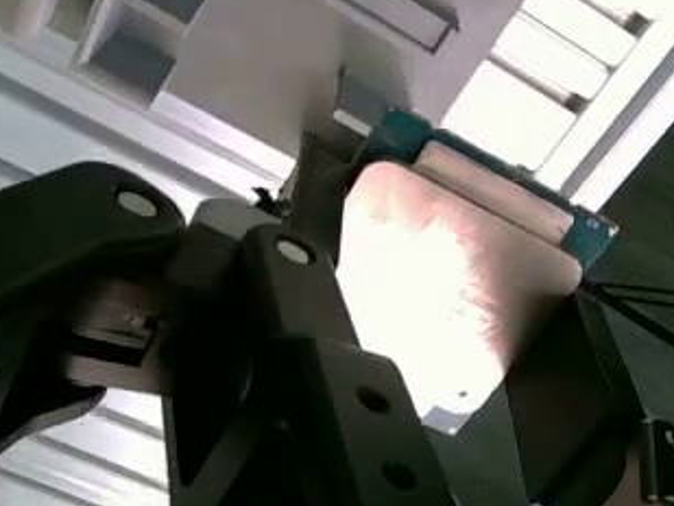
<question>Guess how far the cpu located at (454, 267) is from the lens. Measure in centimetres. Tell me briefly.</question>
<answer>The cpu located at (454, 267) is at a depth of 14.1cm.</answer>
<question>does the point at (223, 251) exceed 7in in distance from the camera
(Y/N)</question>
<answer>N</answer>
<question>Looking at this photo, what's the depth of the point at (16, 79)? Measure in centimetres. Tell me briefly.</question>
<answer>The z-distance from the camera to the point at (16, 79) is 38.4cm.</answer>
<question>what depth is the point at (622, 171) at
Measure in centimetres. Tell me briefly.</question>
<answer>The camera sees the point at (622, 171) at a depth of 38.5cm.</answer>
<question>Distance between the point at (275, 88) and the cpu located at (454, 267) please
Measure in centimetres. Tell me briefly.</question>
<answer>The real-world distance between the point at (275, 88) and the cpu located at (454, 267) is approximately 24.4cm.</answer>
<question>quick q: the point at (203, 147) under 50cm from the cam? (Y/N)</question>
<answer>Y</answer>
